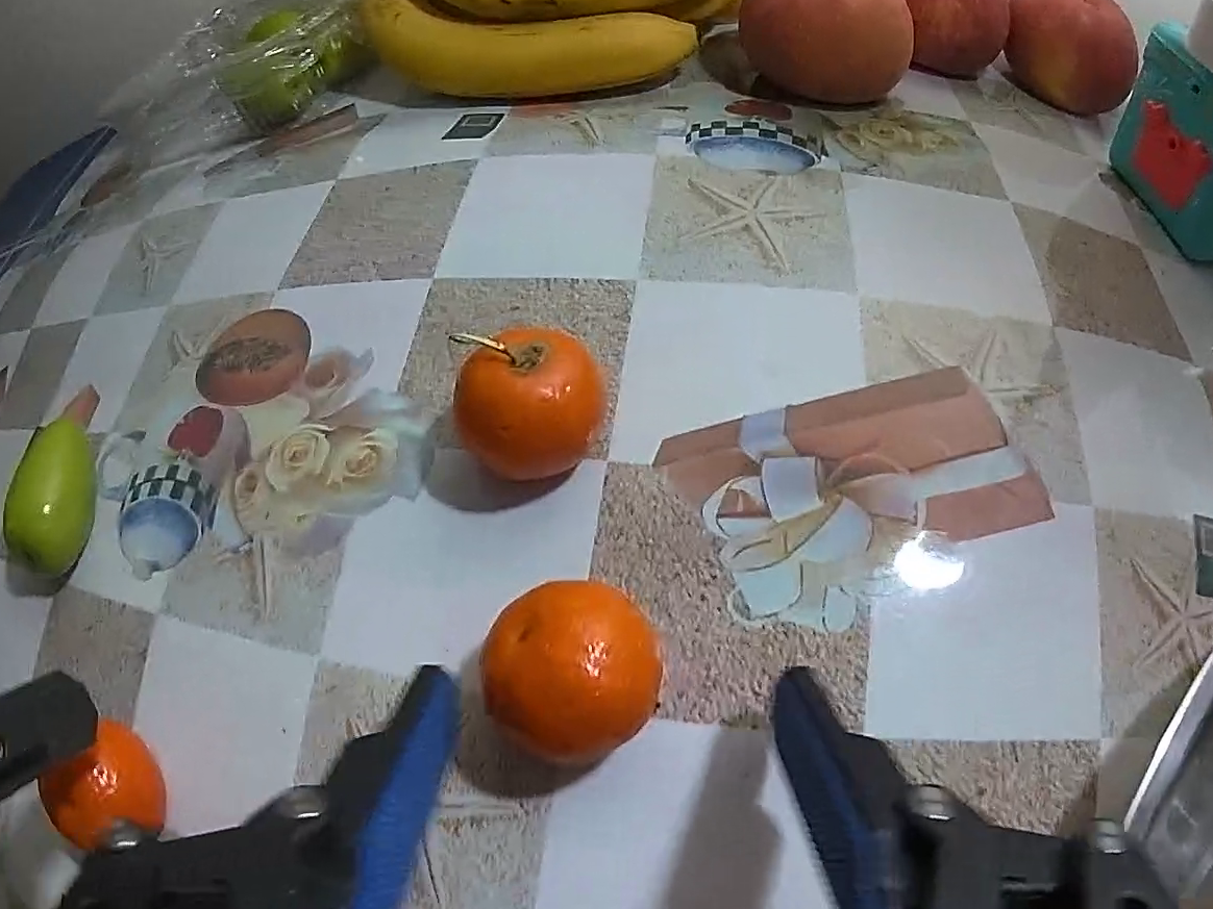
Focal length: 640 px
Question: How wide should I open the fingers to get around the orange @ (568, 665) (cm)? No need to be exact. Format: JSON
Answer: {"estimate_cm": 4}

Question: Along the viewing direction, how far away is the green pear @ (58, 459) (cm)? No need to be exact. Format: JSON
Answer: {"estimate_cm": 16}

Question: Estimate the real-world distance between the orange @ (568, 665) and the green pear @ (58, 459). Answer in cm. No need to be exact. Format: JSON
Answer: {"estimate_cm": 19}

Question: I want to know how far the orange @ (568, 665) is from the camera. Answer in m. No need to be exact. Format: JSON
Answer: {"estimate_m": 0.11}

